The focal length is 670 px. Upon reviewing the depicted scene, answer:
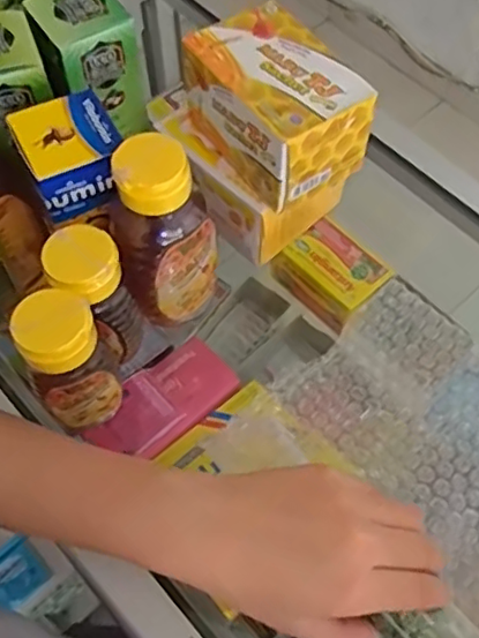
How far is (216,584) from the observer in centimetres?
30.5

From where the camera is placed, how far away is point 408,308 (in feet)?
1.47

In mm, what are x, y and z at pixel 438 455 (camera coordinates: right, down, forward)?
(121, 83, 398)

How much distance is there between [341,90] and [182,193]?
0.374 feet

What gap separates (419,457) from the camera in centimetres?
39.7

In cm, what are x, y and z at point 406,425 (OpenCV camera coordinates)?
(10.4, 6.6, 40.7)

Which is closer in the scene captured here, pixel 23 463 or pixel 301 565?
pixel 301 565

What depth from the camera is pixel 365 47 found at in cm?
203.8

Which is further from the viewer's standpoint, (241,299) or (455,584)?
(241,299)

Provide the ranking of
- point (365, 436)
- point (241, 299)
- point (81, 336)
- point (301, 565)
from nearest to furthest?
point (301, 565), point (81, 336), point (365, 436), point (241, 299)

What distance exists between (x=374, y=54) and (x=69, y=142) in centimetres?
186.1

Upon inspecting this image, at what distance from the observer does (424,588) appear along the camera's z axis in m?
0.31

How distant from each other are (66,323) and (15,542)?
0.79 m

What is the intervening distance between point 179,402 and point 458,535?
28.1cm

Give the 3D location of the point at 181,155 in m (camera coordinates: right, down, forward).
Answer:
(-0.029, -0.084, 0.347)

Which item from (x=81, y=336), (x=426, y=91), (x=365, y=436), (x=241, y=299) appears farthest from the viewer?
(x=426, y=91)

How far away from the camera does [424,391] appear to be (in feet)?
1.37

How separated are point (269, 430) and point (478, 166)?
5.920 ft

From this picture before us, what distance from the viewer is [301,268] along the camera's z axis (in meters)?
0.67

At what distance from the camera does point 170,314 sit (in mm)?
432

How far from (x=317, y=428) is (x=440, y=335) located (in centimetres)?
10.8

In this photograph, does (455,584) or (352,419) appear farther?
(352,419)

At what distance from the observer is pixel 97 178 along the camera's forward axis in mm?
379
